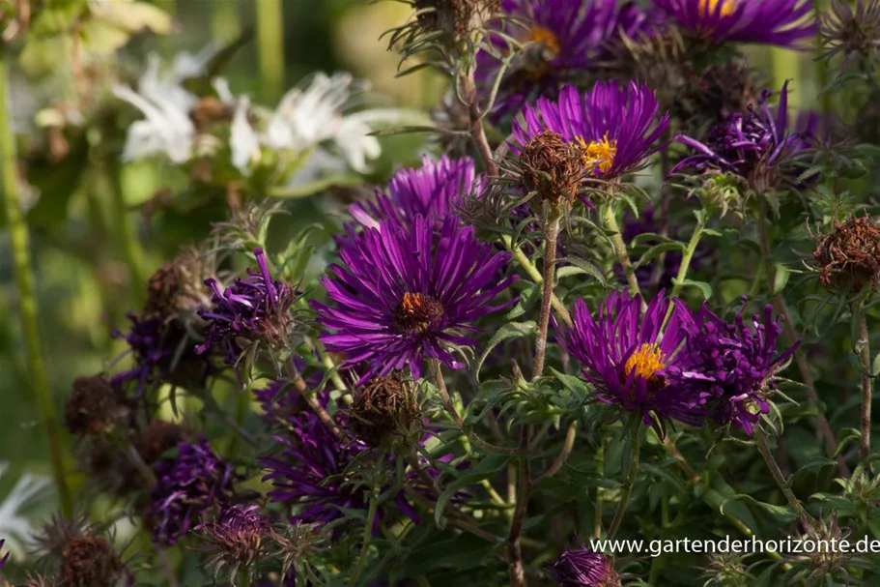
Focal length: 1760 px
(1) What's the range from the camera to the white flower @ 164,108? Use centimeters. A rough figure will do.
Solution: 57
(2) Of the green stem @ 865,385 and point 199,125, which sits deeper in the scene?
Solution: point 199,125
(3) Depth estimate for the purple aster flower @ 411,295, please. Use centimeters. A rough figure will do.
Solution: 36
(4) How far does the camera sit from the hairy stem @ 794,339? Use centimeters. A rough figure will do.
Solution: 38
